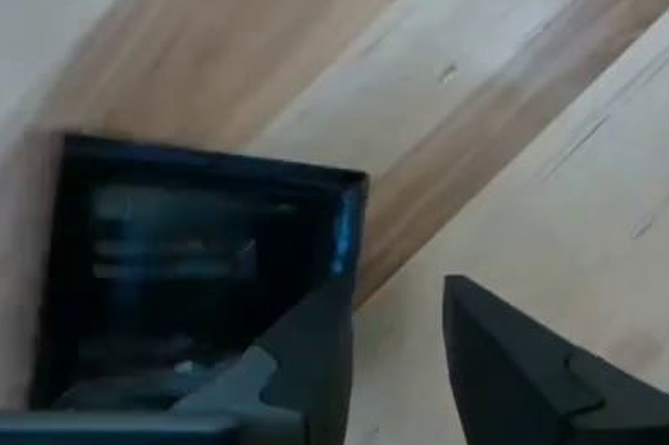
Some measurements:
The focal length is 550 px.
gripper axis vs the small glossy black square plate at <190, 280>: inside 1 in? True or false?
False
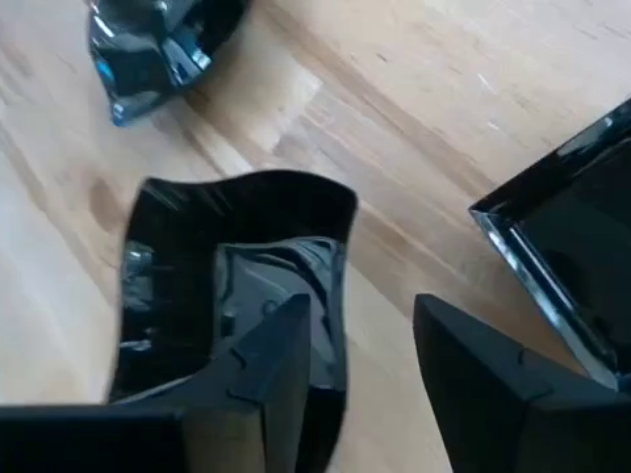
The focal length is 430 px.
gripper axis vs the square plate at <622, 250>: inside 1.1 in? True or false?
False
